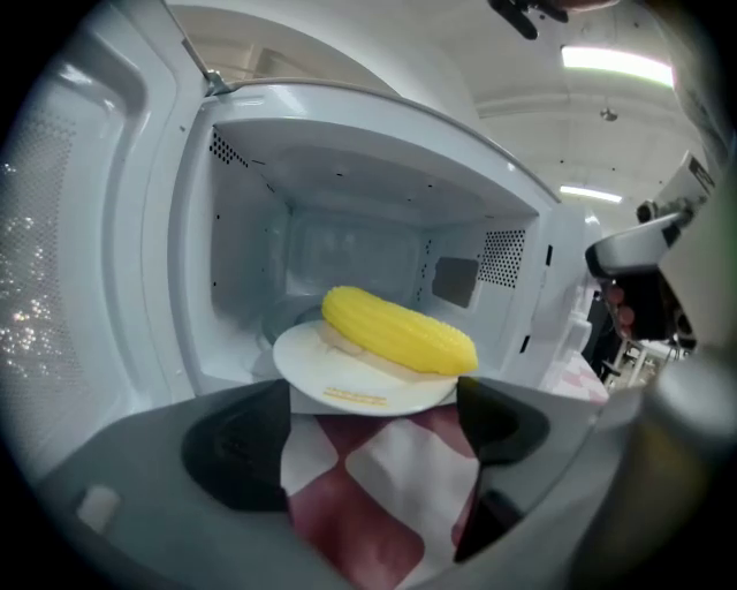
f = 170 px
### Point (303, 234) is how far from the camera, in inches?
12.8 inches

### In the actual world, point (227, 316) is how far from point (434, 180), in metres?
0.230 metres

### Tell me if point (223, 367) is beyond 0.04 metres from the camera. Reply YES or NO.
YES

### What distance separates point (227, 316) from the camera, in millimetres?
130 millimetres

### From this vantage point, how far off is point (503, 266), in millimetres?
170 millimetres

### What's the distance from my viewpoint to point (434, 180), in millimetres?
142 millimetres

